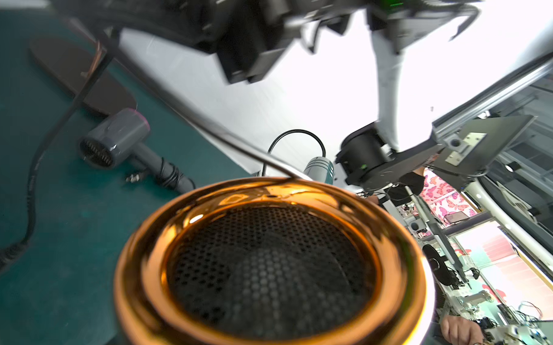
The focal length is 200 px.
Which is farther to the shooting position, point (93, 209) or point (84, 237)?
point (93, 209)

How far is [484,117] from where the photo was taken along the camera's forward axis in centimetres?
68.5

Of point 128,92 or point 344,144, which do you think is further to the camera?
point 128,92

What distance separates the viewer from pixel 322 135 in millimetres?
728

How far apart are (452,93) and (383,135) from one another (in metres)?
0.50

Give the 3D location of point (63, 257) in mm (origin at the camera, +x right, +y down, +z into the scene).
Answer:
(-304, 113, 284)

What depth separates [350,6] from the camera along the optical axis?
0.13 m

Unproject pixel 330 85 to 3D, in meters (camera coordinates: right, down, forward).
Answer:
(0.164, -0.254, 0.629)

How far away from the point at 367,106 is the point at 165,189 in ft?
2.07

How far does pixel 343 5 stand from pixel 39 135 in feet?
1.63

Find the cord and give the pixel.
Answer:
(170, 93)

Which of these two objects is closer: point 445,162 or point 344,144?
point 344,144

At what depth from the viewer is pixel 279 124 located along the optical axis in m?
0.71

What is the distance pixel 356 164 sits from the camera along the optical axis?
14.99 inches

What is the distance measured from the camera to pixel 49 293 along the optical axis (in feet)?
0.84

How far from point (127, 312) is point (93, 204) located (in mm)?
393

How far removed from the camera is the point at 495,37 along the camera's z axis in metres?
0.55

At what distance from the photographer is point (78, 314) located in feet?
0.88
